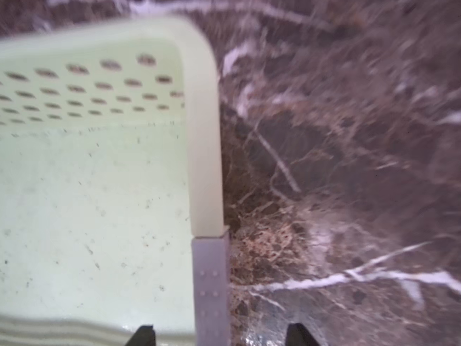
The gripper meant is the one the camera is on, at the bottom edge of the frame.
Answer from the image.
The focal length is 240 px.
(1) Distance, please: fingertips to the pale green basket @ x=56, y=219. (in centimetres) Answer in a sentence.
Solution: It measures 16.0 centimetres.
